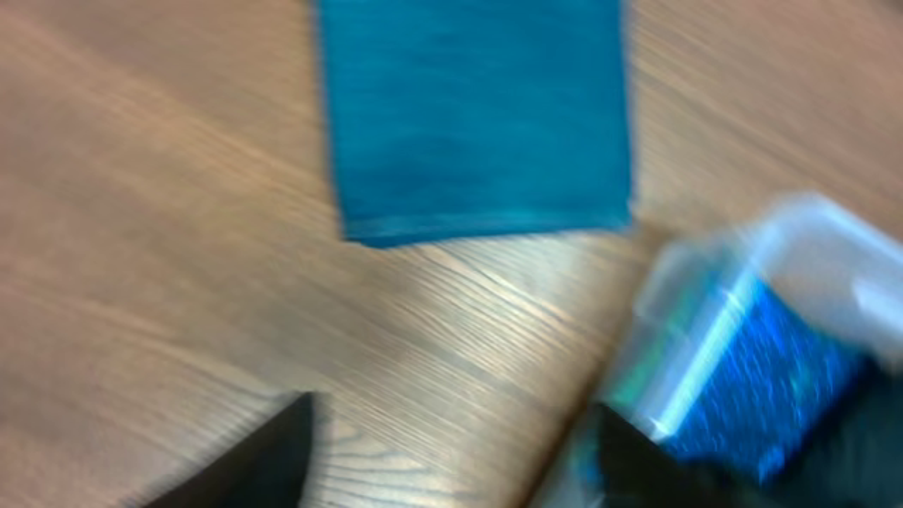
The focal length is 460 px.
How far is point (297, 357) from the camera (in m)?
0.363
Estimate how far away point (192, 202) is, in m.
0.357
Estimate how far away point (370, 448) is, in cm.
36.7
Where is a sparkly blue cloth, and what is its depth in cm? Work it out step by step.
Location: (785, 373)
Edges: (716, 461), (810, 327)
Size in pixels = sqrt((810 - 716)^2 + (461 - 327)^2) = 164 px
Physical size: about 11.9 cm
Depth = focal length * physical size / size in pixels = 460 * 11.9 / 164 = 33.4 cm
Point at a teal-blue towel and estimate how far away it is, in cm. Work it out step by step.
Location: (477, 89)
Edges: (327, 125), (627, 107)
Size in pixels = sqrt((627 - 327)^2 + (125 - 107)^2) = 301 px
Physical size: about 21.5 cm
Depth = focal length * physical size / size in pixels = 460 * 21.5 / 301 = 32.9 cm
